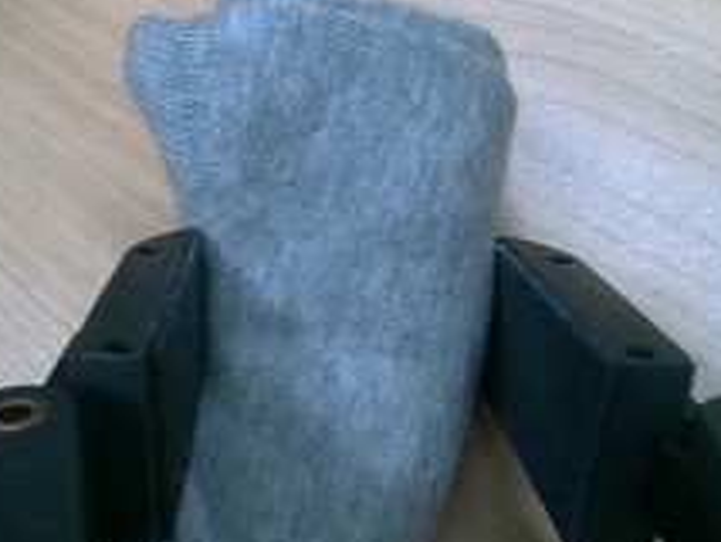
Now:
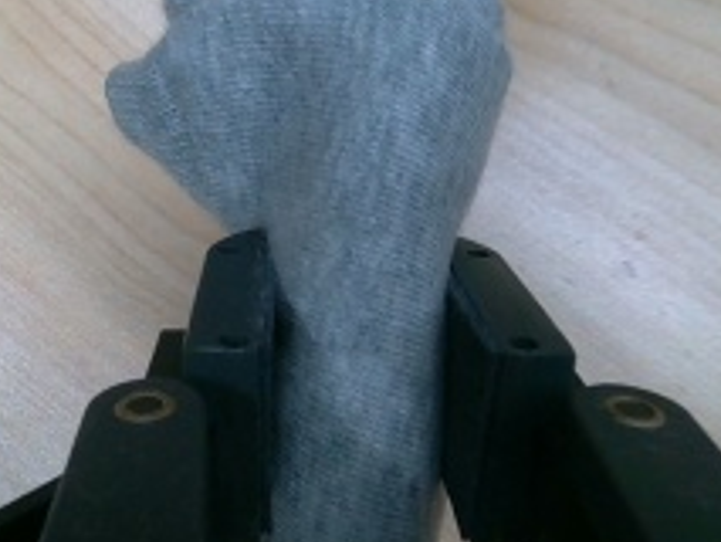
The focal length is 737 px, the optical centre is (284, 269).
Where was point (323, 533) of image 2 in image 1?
moved
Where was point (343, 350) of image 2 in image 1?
moved
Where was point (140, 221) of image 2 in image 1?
out of view
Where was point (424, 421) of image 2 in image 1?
moved
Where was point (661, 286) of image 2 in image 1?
out of view
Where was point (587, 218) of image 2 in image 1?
out of view
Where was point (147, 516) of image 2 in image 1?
on the gripper
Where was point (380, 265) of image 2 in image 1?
moved
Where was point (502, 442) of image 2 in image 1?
on the gripper
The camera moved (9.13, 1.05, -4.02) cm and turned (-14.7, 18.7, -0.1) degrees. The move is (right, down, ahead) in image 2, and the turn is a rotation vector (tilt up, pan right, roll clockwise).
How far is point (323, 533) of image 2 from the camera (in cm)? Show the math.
Same point in image 1: it moved, so can't triangulate
Estimated depth ≈ 8.5 cm
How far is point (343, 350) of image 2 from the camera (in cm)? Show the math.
Same point in image 1: it moved, so can't triangulate
Estimated depth ≈ 8.4 cm
